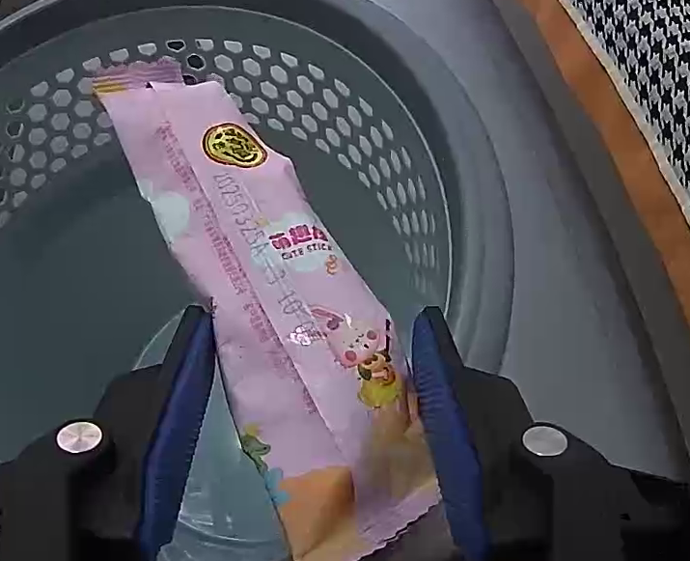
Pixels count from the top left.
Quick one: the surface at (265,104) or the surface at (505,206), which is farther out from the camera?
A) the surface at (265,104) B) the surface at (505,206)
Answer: A)
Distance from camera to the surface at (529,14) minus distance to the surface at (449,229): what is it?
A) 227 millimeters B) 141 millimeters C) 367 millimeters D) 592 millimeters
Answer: D)
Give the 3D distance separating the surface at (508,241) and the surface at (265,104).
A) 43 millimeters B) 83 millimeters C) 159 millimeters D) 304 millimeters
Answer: C)
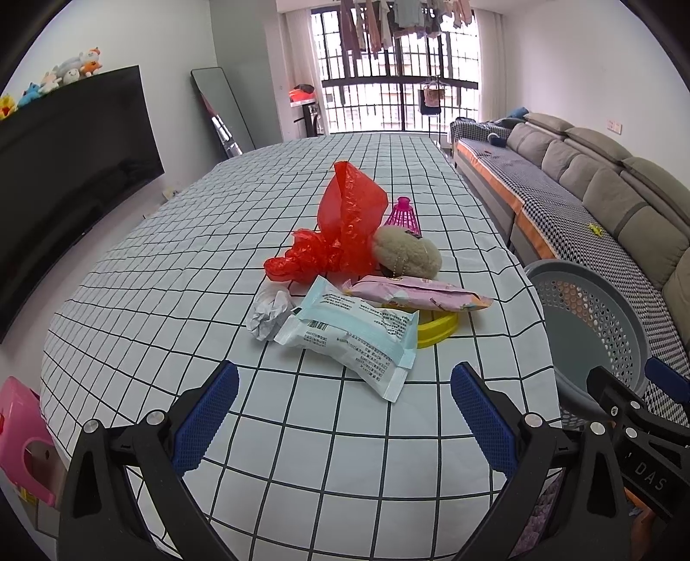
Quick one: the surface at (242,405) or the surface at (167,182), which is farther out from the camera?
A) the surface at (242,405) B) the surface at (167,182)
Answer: B)
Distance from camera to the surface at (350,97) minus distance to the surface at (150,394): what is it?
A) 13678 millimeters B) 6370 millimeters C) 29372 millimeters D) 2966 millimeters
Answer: D)
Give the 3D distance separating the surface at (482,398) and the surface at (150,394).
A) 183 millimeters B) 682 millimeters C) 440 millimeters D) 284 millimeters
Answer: D)
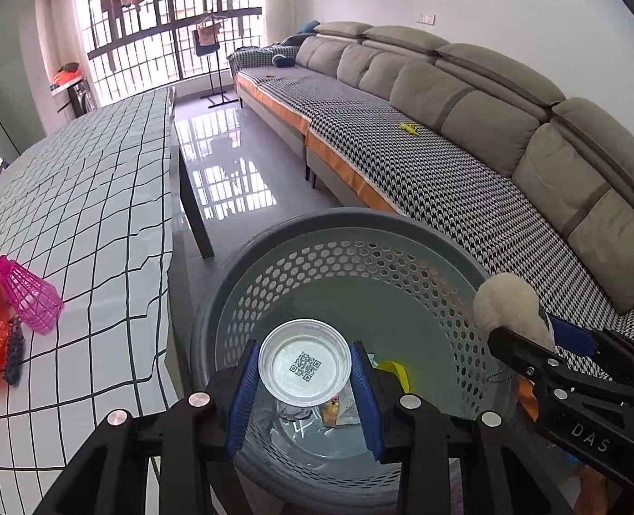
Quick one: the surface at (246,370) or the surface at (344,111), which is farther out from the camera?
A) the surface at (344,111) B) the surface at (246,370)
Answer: A)
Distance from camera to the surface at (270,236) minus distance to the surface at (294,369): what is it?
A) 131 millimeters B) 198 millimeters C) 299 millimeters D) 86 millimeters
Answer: A)
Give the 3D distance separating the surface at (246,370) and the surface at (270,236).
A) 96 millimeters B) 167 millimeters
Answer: B)
